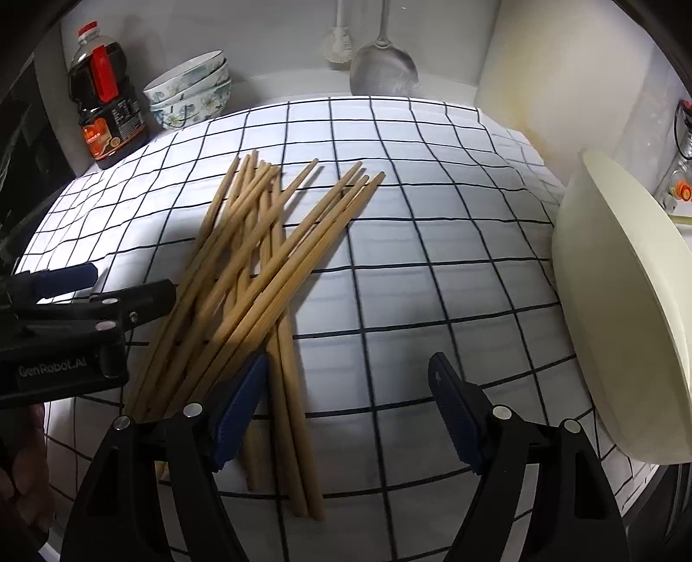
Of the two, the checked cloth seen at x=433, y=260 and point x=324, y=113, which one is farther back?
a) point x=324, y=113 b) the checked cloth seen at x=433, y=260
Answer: a
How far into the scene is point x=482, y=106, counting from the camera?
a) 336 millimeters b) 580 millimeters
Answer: a
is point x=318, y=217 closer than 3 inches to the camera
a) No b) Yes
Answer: a
